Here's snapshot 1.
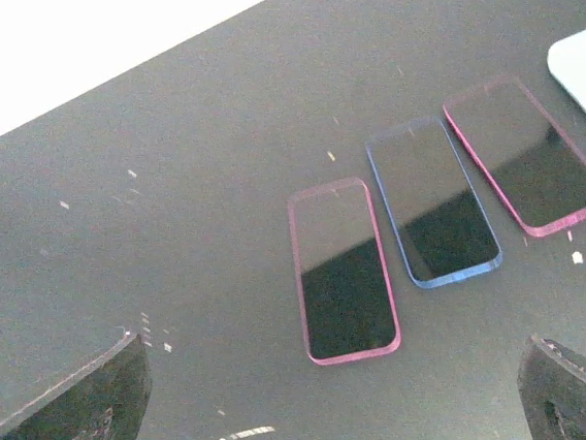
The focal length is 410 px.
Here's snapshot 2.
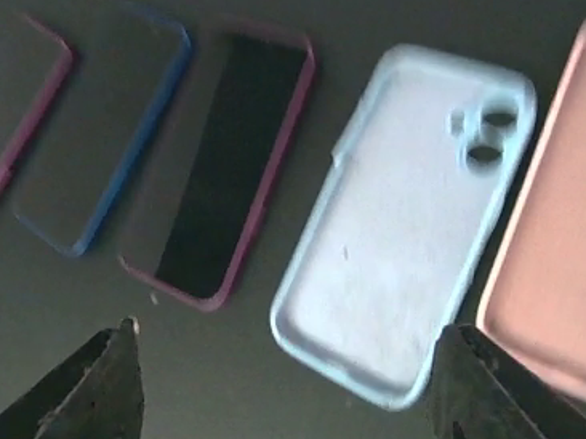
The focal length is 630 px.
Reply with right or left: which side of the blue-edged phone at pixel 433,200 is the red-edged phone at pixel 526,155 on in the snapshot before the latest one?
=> Right
